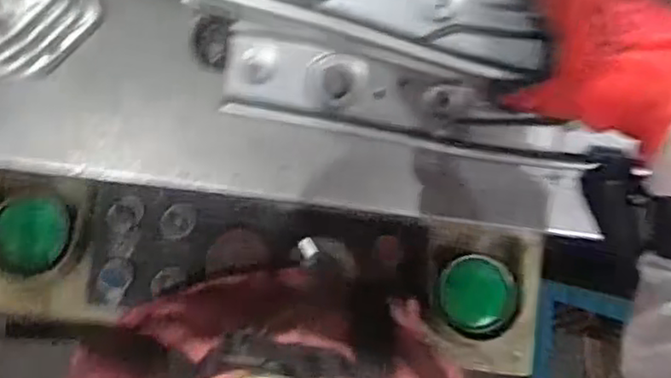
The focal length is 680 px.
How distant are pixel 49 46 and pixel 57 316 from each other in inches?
10.24

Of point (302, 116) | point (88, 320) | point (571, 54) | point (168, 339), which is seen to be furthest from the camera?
point (88, 320)

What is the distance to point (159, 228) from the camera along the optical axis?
24.63 inches

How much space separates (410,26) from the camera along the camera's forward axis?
46.3 cm

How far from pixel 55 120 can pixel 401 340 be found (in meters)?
0.31

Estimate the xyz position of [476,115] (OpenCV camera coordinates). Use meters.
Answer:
(0.102, -0.054, 0.523)

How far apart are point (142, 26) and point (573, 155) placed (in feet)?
1.13

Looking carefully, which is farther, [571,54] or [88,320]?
[88,320]

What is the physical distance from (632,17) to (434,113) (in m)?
0.16

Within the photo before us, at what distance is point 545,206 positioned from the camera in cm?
56.0

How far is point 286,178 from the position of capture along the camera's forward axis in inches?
20.97

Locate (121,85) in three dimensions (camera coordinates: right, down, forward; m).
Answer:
(-0.163, -0.079, 0.508)

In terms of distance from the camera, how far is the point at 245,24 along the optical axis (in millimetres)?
507

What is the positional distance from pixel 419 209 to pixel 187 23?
23.0 cm

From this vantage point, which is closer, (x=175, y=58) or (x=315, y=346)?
(x=315, y=346)

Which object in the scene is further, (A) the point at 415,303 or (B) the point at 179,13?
(A) the point at 415,303

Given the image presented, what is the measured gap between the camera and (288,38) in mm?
512

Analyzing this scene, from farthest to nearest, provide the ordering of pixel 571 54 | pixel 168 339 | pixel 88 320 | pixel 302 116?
pixel 88 320
pixel 302 116
pixel 168 339
pixel 571 54

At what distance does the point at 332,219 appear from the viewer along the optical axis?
656 mm

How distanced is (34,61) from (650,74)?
389 mm

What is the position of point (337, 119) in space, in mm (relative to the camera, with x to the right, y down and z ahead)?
(0, -53, 529)

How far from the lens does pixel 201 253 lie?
623mm

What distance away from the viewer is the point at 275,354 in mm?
426
